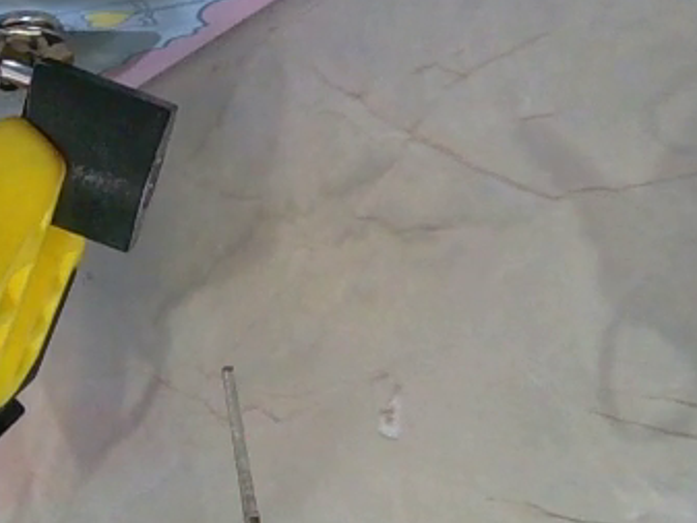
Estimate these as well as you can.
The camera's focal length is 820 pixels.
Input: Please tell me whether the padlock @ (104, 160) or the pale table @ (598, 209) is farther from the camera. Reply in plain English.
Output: Of the two, the padlock @ (104, 160) and the pale table @ (598, 209), the farther is the padlock.
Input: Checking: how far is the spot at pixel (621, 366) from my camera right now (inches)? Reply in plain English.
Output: The depth of the spot at pixel (621, 366) is 4.6 inches.
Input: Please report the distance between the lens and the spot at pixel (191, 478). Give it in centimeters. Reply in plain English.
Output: The spot at pixel (191, 478) appears at a camera distance of 21.9 centimeters.
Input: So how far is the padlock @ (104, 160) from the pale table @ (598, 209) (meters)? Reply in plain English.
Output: The 3D distance between the padlock @ (104, 160) and the pale table @ (598, 209) comes to 0.092 meters.
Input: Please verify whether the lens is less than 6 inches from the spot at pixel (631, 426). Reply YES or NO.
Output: YES
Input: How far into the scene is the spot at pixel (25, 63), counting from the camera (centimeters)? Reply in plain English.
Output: The range from the camera to the spot at pixel (25, 63) is 15.2 centimeters.
